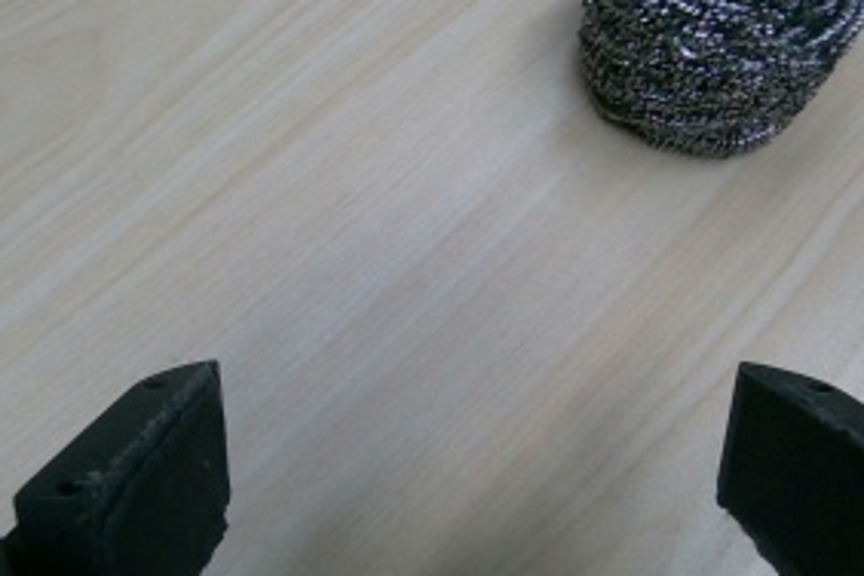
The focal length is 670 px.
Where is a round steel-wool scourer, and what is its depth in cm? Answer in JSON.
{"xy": [706, 59], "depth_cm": 13.5}
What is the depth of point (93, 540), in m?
0.06
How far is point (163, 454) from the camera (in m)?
0.08
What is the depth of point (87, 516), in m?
0.06
